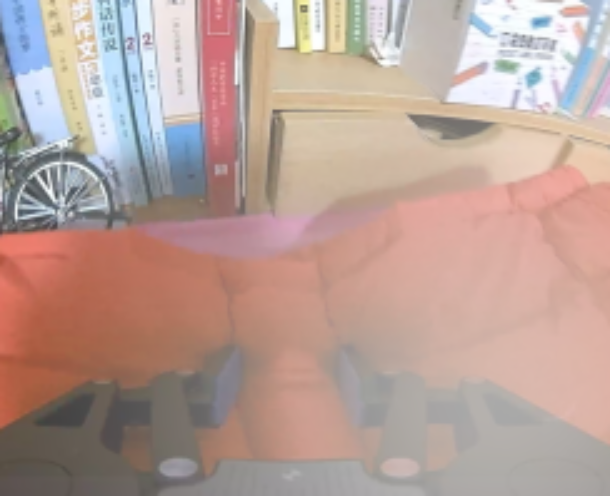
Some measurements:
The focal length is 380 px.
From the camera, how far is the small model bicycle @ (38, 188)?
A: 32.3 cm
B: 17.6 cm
B
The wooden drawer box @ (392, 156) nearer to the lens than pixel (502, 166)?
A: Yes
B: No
A
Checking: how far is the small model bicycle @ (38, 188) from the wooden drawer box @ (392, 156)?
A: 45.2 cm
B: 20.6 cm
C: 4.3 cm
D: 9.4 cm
B
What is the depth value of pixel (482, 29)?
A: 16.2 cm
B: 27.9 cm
A
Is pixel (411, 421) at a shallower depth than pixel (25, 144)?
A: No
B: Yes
B
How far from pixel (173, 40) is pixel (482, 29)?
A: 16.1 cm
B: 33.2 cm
A
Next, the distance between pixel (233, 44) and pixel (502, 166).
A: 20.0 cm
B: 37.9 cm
A
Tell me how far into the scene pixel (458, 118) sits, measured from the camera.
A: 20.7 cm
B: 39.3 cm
A
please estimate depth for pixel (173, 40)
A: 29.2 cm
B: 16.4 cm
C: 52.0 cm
B
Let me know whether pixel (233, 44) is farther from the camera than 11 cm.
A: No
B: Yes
B
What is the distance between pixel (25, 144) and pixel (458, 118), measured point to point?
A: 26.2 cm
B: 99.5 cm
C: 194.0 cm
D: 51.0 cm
A
